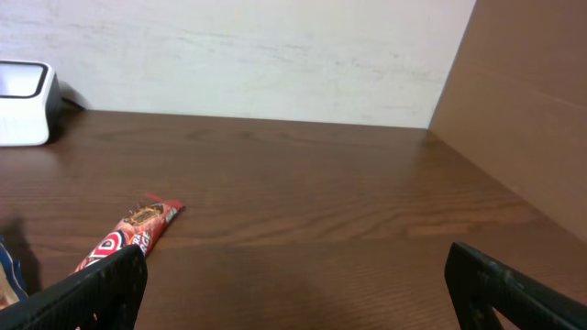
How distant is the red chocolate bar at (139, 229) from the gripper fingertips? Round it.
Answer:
9 inches.
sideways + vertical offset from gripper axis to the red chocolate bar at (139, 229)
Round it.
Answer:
Left 6 inches, down 4 inches.
